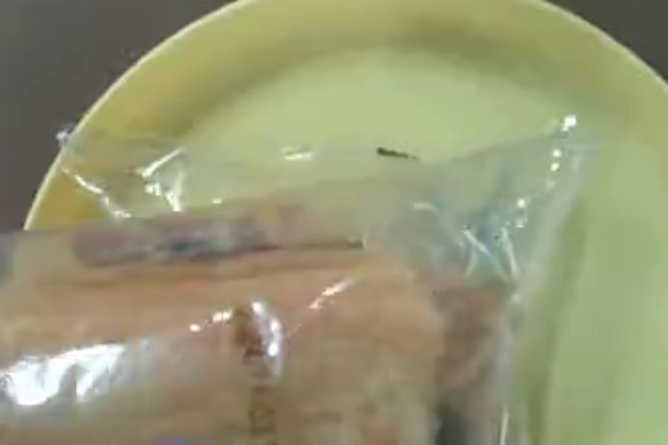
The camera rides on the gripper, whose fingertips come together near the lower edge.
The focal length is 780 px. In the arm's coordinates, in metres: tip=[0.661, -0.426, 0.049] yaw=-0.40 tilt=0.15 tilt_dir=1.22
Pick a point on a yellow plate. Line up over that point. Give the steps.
Yellow plate: pixel (652, 363)
Spot straight below the gripper: (231, 427)
Gap right in the image ≈ 0.104 m
Gap up in the image ≈ 0.004 m
Image right, in the arm's axes = (cos(yaw), sin(yaw)) = (cos(-0.40), sin(-0.40)) = (0.921, -0.389)
Image up, in the arm's axes = (-sin(yaw), cos(yaw)) = (0.389, 0.921)
Move = gap right × image right + gap up × image up = 0.104 × (0.921, -0.389) + 0.004 × (0.389, 0.921) = (0.097, -0.037) m
Goal = tip + move = (0.661, -0.426) + (0.097, -0.037) = (0.758, -0.463) m
Length of the move = √(0.097² + (-0.037)²) = 0.104 m
Lined up before moving (within 0.02 m)? 0.104 ≥ 0.02, so no
